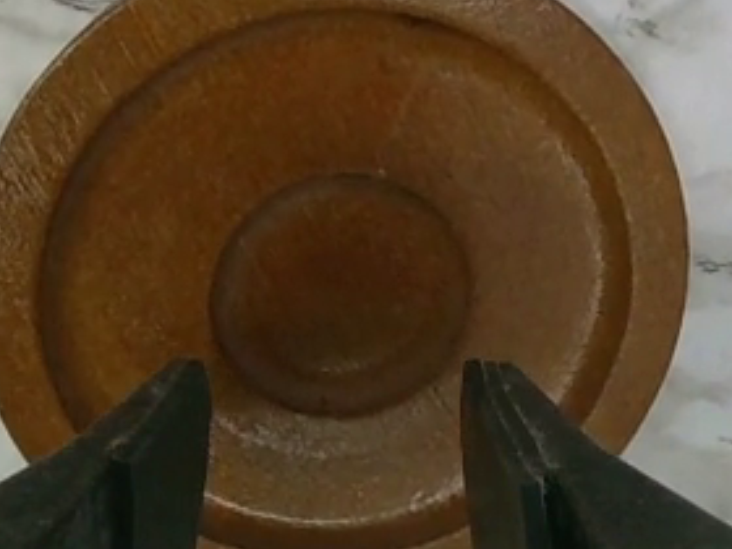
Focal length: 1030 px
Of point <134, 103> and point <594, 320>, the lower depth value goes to point <134, 103>.
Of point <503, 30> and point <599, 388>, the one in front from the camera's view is point <503, 30>.
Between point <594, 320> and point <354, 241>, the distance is 1.6 inches.
